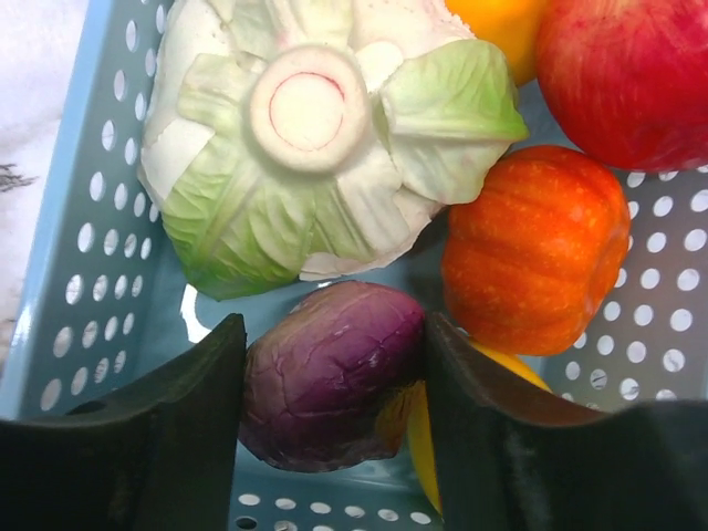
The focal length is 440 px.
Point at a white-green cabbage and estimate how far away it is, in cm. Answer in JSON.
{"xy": [271, 196], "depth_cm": 13.2}
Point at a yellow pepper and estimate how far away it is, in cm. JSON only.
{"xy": [507, 22], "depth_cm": 15.4}
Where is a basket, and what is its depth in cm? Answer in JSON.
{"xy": [108, 303], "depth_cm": 14.5}
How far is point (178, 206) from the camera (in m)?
0.14
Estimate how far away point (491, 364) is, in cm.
9.5
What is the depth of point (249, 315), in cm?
19.5
